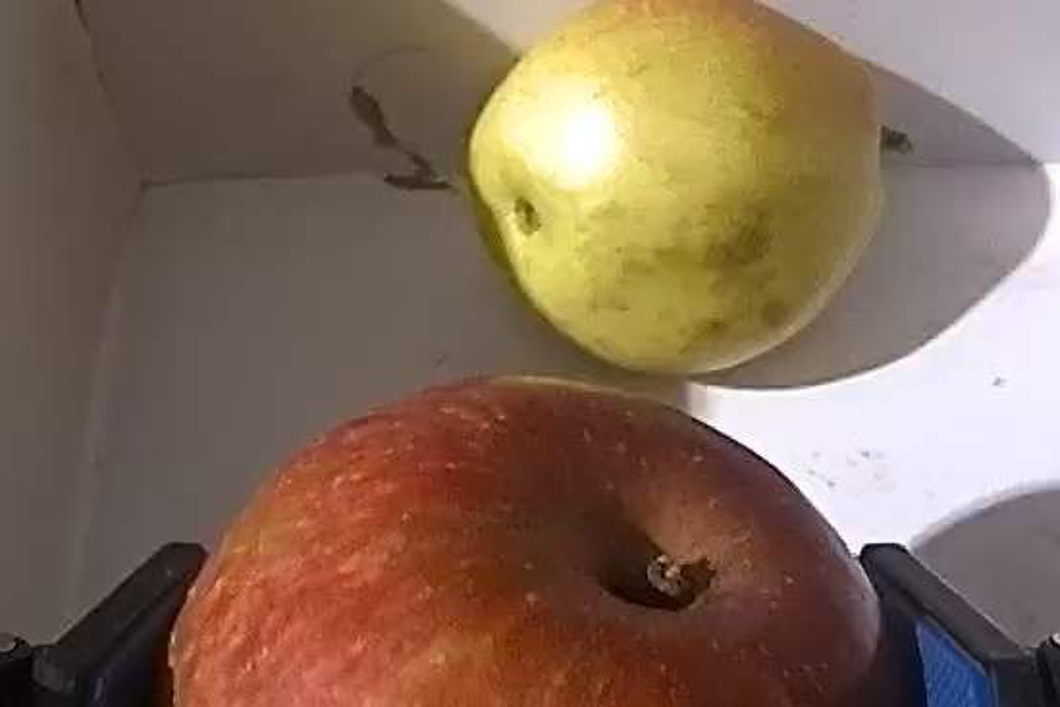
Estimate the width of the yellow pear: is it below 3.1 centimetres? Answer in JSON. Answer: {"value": false}
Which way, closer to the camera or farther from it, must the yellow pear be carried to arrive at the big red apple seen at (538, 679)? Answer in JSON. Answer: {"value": "closer"}
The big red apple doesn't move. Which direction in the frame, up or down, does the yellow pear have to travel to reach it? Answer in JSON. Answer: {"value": "down"}
